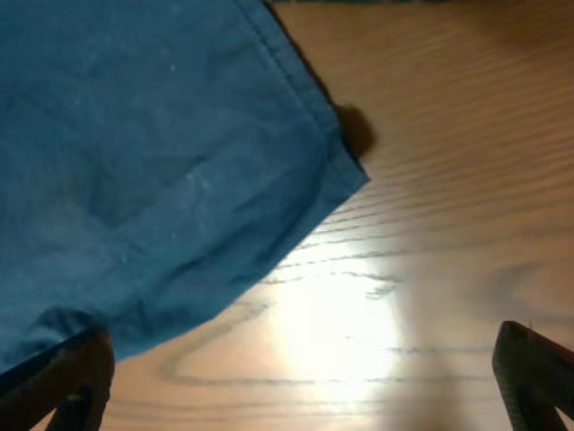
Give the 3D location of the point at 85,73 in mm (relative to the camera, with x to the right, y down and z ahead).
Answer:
(-121, -85, 236)

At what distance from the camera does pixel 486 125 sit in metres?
0.195

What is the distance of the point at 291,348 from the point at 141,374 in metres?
0.124

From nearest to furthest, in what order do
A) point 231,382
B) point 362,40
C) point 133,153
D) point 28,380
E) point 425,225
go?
point 28,380 < point 362,40 < point 425,225 < point 133,153 < point 231,382

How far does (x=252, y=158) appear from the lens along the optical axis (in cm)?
22.9

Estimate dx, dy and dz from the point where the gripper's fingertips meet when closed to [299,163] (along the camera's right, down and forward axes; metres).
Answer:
(0.004, -0.064, 0.129)

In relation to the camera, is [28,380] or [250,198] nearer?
[28,380]

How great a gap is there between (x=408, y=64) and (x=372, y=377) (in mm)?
195

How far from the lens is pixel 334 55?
0.202 meters

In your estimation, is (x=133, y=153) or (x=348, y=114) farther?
(x=133, y=153)

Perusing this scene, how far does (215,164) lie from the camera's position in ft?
0.771

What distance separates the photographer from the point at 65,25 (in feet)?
0.754

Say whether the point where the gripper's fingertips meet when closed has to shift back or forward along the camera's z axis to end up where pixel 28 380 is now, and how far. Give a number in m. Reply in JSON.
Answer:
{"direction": "back", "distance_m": 0.024}

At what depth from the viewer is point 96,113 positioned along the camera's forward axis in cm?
24.3

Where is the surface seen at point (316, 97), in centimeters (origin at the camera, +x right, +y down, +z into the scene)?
(1.6, -6.4, 21.1)

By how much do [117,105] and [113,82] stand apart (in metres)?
0.014

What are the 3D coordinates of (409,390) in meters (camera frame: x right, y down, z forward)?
(0.081, 0.116, 0.252)

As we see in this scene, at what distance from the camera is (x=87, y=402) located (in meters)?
0.088

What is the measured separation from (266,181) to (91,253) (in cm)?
14.1

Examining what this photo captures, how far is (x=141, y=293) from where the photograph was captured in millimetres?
278

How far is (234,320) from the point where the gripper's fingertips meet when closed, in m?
0.180

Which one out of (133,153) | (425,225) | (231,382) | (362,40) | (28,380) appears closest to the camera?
(28,380)

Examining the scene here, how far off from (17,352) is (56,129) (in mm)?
197

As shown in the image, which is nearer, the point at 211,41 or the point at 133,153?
the point at 211,41

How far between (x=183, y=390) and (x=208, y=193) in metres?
0.159

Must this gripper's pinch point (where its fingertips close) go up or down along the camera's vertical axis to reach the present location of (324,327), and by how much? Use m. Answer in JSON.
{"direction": "down", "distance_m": 0.038}

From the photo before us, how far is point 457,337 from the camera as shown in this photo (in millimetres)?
234
